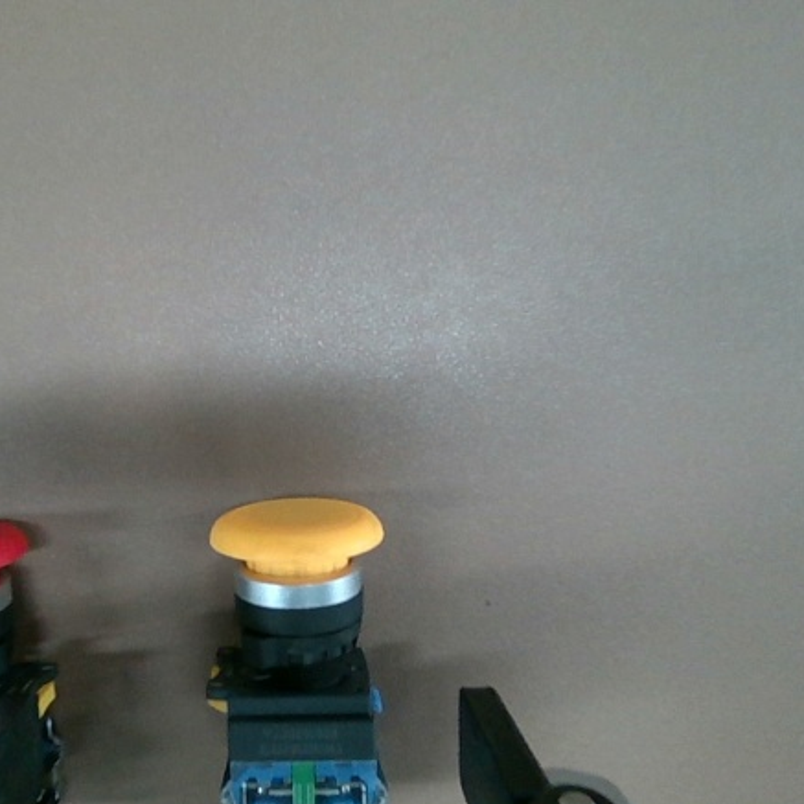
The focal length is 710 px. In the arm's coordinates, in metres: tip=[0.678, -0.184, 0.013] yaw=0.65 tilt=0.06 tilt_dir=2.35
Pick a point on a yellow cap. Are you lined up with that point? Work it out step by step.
Yellow cap: at (295, 538)
Where the gripper would land: (249, 703)
Gap right in the image ≈ 0.011 m
Gap up in the image ≈ 0.039 m
Image right, in the arm's axes = (cos(yaw), sin(yaw)) = (cos(0.65), sin(0.65)) = (0.796, 0.605)
Image up, in the arm's axes = (-sin(yaw), cos(yaw)) = (-0.605, 0.796)
Move = gap right * image right + gap up * image up = 0.011 * (0.796, 0.605) + 0.039 * (-0.605, 0.796) = (-0.015, 0.038) m
New position = tip + move = (0.678, -0.184) + (-0.015, 0.038) = (0.663, -0.146) m
Distance to move = sqrt((-0.015)^2 + 0.038^2) = 0.041 m
Lined up (within 0.02 m)? 0.041 >= 0.02, so no
